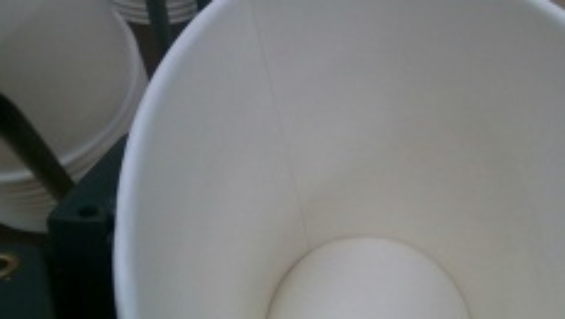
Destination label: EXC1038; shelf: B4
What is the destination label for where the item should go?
The destination label is EXC1038.
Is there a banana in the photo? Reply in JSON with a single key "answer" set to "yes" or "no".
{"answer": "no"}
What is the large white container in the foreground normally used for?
Holding drinks
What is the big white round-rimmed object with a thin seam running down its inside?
A paper cup
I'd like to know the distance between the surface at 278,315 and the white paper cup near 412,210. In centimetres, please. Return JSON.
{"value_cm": 4.4}
